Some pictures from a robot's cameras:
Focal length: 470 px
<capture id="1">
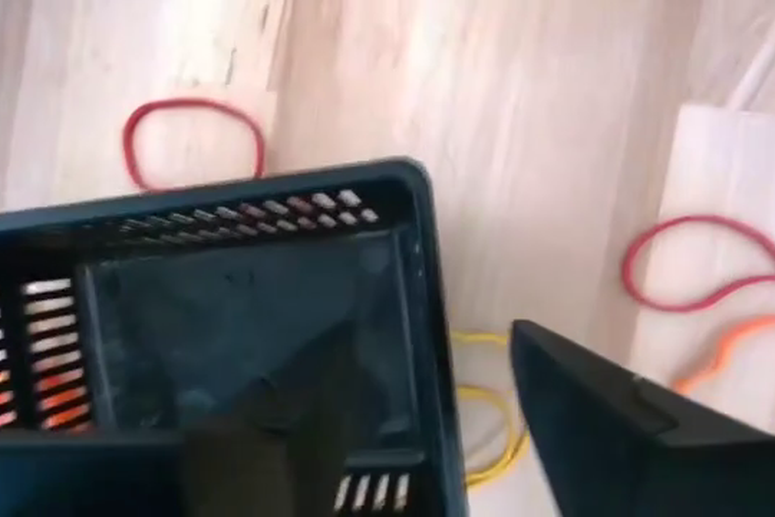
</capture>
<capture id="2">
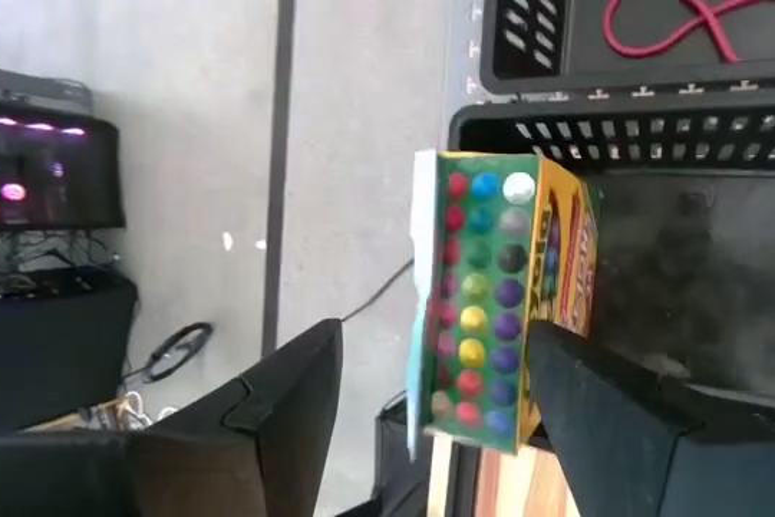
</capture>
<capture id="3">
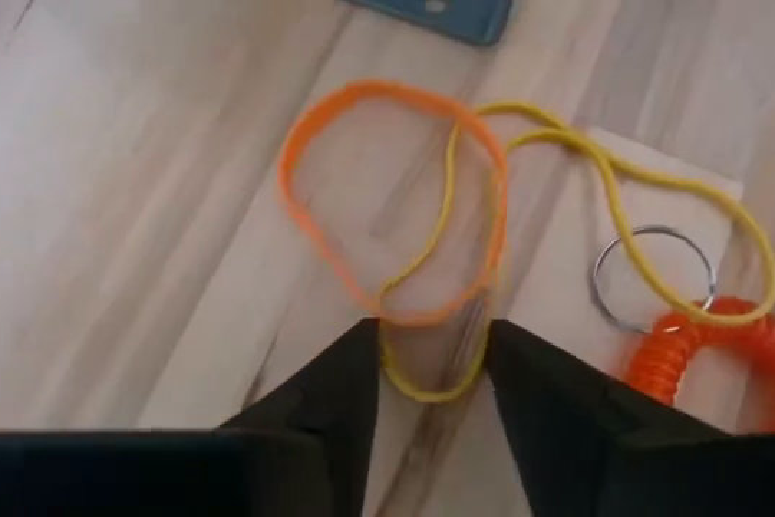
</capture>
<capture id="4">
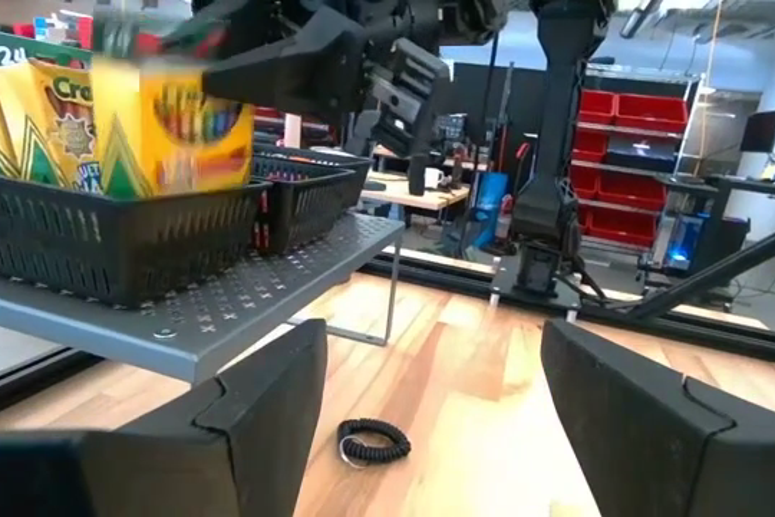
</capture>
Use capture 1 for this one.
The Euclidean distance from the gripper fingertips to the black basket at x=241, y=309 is 9.2 centimetres.
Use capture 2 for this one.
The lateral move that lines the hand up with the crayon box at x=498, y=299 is 1.4 centimetres to the right.
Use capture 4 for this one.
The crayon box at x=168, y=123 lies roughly 17.3 centimetres from the fingertips.
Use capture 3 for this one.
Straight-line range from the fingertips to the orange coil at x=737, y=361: 6.2 centimetres.
